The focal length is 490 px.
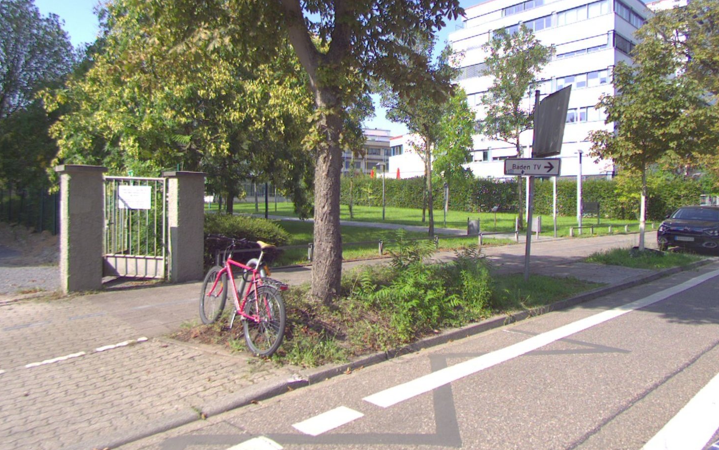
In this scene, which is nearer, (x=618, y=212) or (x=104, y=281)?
(x=104, y=281)

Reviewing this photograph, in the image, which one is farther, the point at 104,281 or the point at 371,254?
the point at 371,254

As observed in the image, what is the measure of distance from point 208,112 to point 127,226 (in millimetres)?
2968

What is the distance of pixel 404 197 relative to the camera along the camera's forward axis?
54.3 meters

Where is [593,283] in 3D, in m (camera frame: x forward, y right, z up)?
(9.40, 4.31, -1.02)

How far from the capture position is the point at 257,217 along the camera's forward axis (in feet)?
35.1

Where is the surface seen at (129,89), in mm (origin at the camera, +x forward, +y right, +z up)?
(10424, -5071, 2861)

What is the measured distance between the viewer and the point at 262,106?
11855 mm

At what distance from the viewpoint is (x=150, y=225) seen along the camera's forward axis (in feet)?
33.6

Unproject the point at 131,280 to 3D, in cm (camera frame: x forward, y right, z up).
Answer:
(887, -420, -97)

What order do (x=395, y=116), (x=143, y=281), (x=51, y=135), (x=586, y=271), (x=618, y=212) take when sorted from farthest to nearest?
(x=618, y=212), (x=395, y=116), (x=51, y=135), (x=586, y=271), (x=143, y=281)

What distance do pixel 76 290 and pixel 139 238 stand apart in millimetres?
1896

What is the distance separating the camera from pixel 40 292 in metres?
7.51

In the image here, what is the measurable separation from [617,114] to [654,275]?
4.96 meters

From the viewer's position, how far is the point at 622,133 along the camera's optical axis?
44.1 feet

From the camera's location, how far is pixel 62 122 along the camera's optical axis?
11420 millimetres

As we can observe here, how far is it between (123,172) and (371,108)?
1309 centimetres

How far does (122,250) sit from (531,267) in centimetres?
876

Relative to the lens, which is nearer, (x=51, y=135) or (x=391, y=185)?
(x=51, y=135)

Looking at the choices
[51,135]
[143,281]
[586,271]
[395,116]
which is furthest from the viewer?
[395,116]

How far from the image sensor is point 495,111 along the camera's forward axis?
74.4 ft

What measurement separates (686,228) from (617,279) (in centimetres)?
851

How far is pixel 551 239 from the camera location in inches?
723
